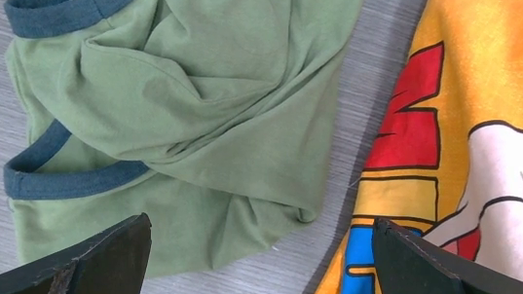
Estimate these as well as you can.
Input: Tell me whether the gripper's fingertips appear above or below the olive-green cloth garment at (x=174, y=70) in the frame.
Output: below
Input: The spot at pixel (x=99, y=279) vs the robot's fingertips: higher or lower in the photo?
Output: lower
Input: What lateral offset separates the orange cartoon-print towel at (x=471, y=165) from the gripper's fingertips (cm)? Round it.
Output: right by 9 cm
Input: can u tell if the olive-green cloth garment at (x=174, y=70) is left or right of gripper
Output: left
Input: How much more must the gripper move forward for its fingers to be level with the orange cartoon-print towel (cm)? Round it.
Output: 3 cm
